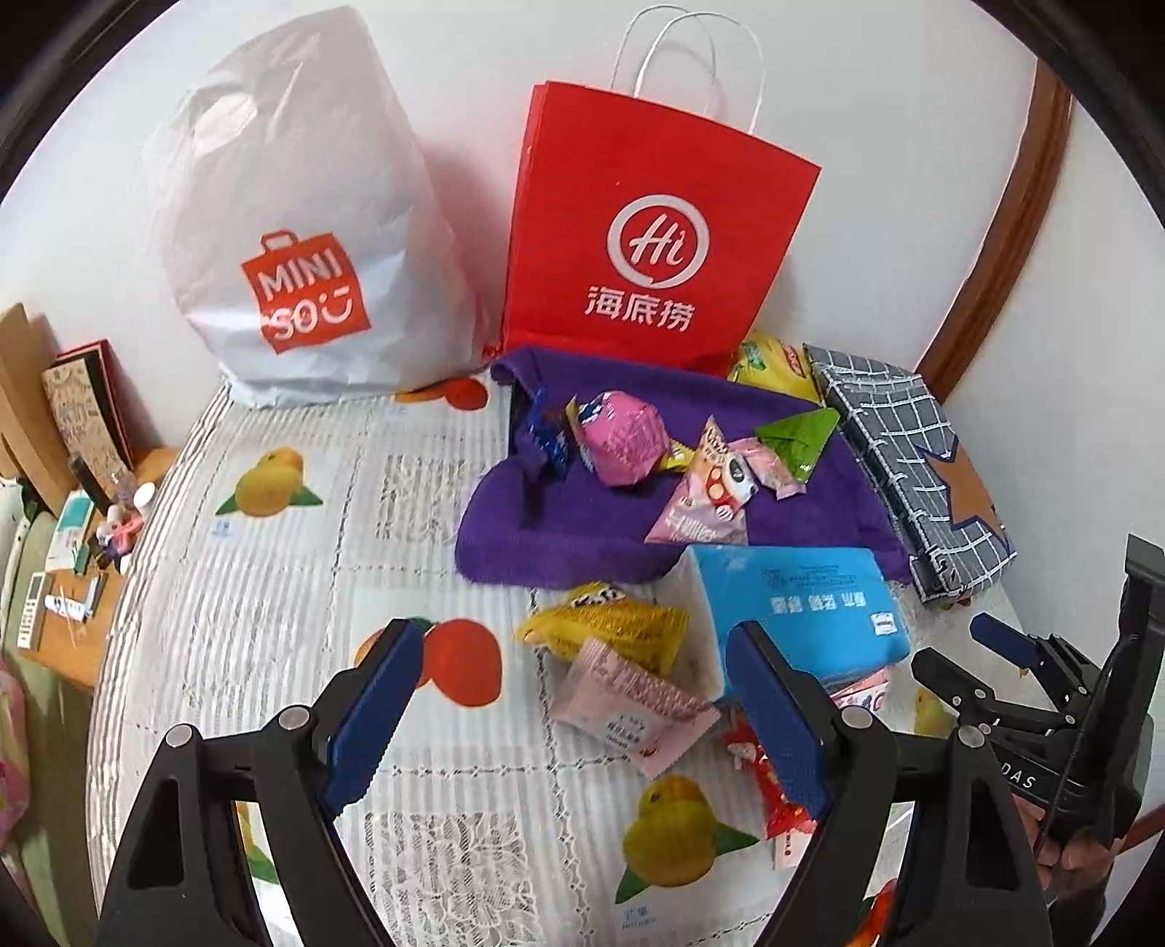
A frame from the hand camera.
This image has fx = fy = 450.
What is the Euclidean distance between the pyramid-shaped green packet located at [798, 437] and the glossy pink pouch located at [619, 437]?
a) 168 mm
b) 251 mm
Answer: a
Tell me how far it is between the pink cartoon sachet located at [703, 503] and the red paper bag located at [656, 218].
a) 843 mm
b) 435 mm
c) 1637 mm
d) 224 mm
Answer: d
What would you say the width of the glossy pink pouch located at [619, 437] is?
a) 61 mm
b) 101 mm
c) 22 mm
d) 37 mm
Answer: a
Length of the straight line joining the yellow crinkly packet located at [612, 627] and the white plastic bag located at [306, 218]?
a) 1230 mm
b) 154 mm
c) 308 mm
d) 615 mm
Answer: c
